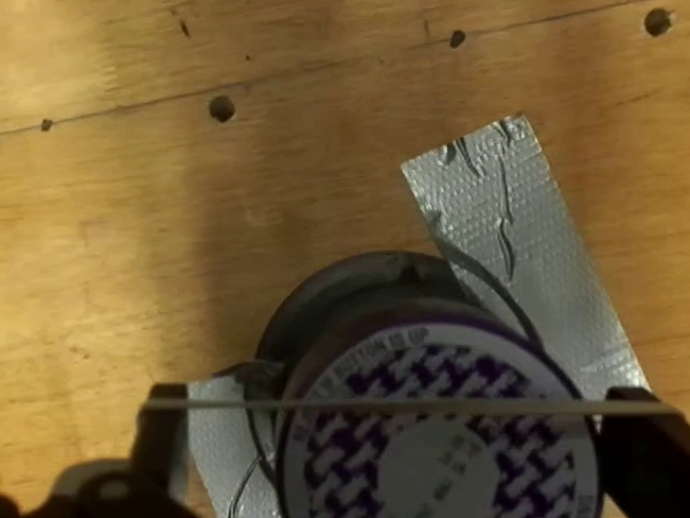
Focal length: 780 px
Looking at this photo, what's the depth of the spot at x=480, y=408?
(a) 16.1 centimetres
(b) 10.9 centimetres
a
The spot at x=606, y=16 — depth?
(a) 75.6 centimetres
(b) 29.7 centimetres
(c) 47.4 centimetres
b
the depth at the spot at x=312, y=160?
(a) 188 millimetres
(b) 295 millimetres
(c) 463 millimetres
b
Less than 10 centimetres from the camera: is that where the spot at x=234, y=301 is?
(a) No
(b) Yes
a
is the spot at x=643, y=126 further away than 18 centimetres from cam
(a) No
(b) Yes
b
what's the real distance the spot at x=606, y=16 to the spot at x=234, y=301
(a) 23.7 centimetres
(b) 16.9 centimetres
b
